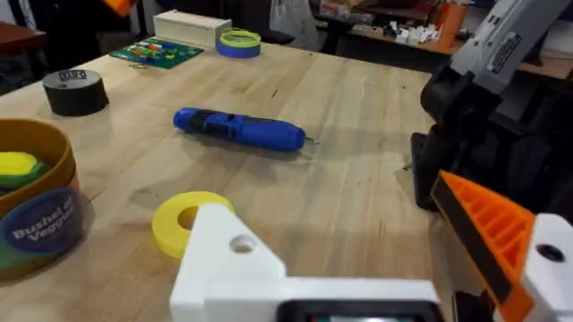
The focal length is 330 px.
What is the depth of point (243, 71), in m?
0.77
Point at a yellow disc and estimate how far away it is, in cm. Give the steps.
Position in the image: (183, 219)
Opposite edges: (157, 243), (215, 193)
Apparent size = √((215 - 157)² + (243 - 193)²) = 77 px
Actual size ≈ 8.7 cm
Depth = focal length × actual size / apparent size = 330 × 8.7 / 77 = 37.3 cm
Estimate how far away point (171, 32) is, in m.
0.91
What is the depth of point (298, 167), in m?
0.47
